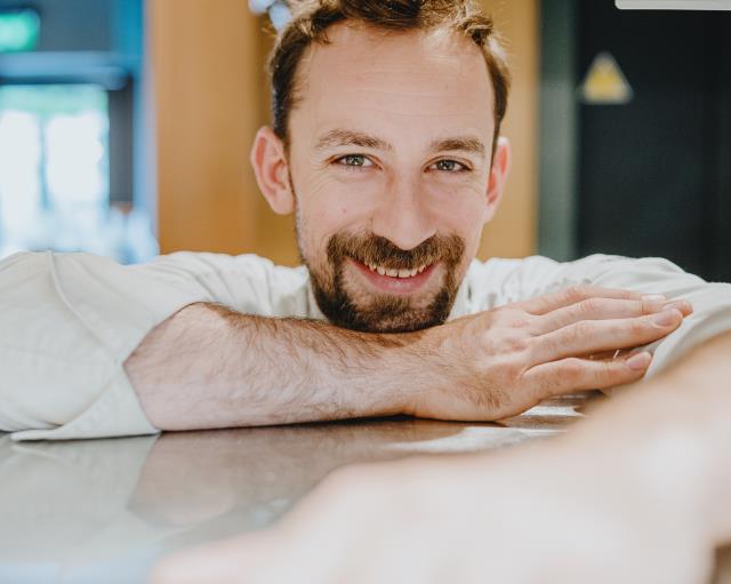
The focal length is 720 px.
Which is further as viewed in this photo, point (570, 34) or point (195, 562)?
point (570, 34)

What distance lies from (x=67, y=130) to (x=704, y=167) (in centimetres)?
327

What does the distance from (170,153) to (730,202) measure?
2.60 metres

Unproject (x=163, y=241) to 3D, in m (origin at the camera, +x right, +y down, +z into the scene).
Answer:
(-0.85, -0.21, 3.04)

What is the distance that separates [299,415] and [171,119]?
2.54 metres

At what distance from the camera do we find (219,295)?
114 cm

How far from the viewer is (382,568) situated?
11.0 inches

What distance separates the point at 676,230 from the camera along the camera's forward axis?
11.6 feet

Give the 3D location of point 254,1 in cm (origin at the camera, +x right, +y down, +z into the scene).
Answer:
(-49, -127, 318)

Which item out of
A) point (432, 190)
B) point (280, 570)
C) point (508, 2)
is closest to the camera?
point (280, 570)

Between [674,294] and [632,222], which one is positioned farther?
[632,222]

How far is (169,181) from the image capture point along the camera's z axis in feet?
10.0

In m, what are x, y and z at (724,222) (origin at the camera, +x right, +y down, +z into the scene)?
(1.73, -0.34, 3.49)

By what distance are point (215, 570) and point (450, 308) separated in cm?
94

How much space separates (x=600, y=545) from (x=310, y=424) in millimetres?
495

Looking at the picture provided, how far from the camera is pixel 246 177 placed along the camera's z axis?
324cm

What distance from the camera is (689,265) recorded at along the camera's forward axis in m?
3.53

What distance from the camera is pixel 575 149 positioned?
11.1 ft

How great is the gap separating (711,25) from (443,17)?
9.58ft

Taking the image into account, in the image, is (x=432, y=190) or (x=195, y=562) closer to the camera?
(x=195, y=562)

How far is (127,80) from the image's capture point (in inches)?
150

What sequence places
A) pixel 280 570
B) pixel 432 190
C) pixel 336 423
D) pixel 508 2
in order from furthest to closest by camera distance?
pixel 508 2, pixel 432 190, pixel 336 423, pixel 280 570

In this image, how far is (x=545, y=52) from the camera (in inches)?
131
